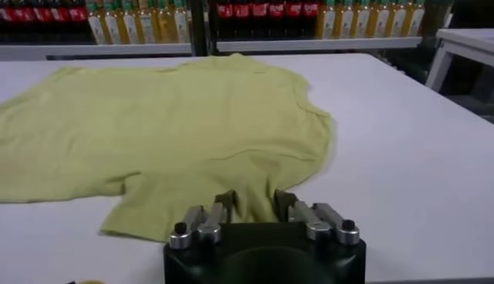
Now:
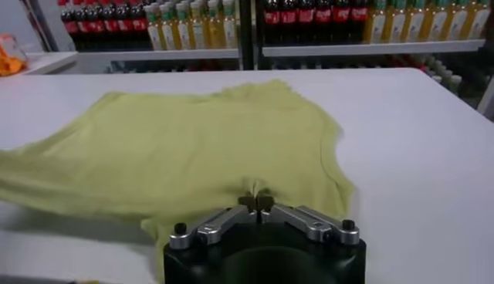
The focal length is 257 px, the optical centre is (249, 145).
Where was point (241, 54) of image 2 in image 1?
[193, 50]
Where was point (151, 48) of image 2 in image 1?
[93, 41]
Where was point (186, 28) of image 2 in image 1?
[133, 20]
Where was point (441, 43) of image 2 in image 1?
[385, 39]
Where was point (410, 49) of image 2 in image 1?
[358, 44]
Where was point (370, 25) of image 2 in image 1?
[321, 21]
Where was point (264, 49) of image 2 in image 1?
[218, 43]
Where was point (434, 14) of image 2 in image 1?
[378, 12]
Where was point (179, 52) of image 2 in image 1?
[126, 46]
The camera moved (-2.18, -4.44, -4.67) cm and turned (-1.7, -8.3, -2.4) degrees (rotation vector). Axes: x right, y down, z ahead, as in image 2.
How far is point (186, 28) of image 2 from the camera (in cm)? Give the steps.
Same point in image 1: (133, 20)
Lens distortion: small
Corrected for the turn = (133, 20) rotated by (1.7, 8.3, 2.4) degrees = (179, 13)
Shift in y = 13 − 28 = -15 px
Pixels from centre = 13 − 145 = -132 px
Depth = (focal length × move down − pixels from centre × move ahead) / shift = (257 × (-4.44) − (-132) × (-4.67)) / (-15) = (-1141.08 − 616.44) / (-15) = -1757.52 / (-15) = 117.2 cm
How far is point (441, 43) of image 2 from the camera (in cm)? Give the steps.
Same point in image 1: (385, 39)
Lens distortion: small
Corrected for the turn = (385, 39) rotated by (1.7, 8.3, 2.4) degrees = (445, 26)
Shift in y = 26 − 43 = -17 px
Pixels from centre = 26 − 145 = -119 px
Depth = (focal length × move down − pixels from centre × move ahead) / shift = (257 × (-4.44) − (-119) × (-4.67)) / (-17) = (-1141.08 − 555.73) / (-17) = -1696.81 / (-17) = 99.8 cm
